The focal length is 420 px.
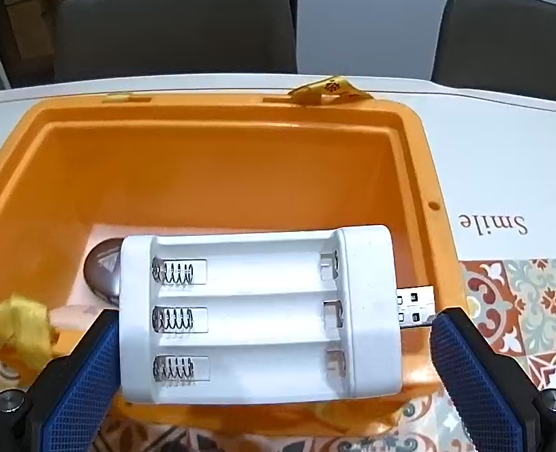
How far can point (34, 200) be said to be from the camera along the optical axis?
276mm

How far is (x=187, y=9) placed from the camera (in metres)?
0.546

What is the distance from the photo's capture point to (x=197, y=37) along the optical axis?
56.6 cm

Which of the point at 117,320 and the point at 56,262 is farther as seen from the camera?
the point at 56,262

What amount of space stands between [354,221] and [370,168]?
0.062m

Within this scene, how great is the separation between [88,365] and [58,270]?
26.9cm

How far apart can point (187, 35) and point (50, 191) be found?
14.60 inches

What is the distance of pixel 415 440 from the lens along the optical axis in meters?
0.270

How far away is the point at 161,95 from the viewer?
28.3 centimetres

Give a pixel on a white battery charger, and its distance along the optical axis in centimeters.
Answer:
(258, 311), 11.1 centimeters

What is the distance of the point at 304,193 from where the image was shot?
0.331 metres

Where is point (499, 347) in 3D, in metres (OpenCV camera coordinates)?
(0.187, 0.105, 0.312)

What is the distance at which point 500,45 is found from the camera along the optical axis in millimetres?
516

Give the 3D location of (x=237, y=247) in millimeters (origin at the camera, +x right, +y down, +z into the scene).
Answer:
(-11, 6, 115)

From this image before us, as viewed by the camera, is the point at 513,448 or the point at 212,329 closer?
the point at 513,448

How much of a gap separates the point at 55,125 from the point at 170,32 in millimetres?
344

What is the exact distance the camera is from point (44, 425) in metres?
0.067

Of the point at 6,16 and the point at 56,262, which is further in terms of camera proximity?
the point at 6,16
